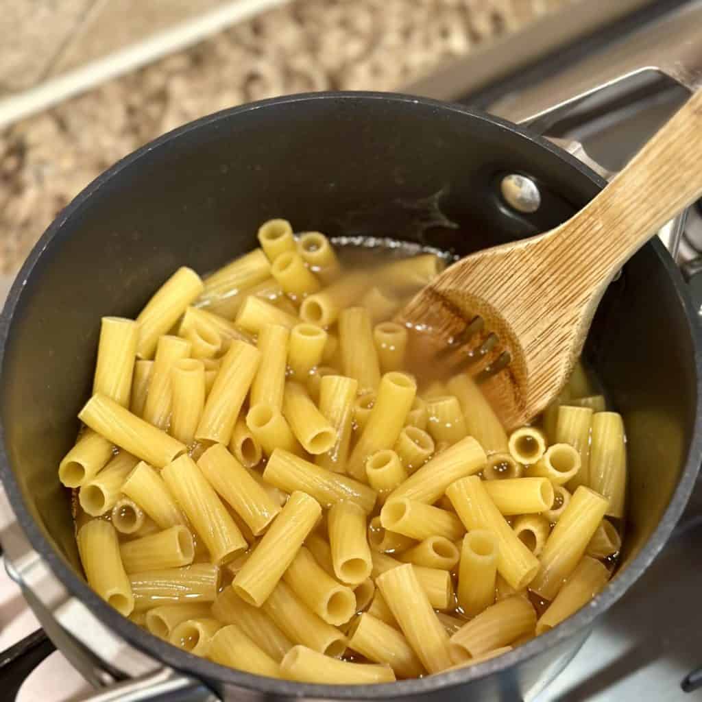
### Find the depth of the pasta tube @ (276, 550).
About 19.4in.

### In this image, is the pasta tube @ (276, 550) narrower than 1in? Write 1 for yes and 0 for no.
1

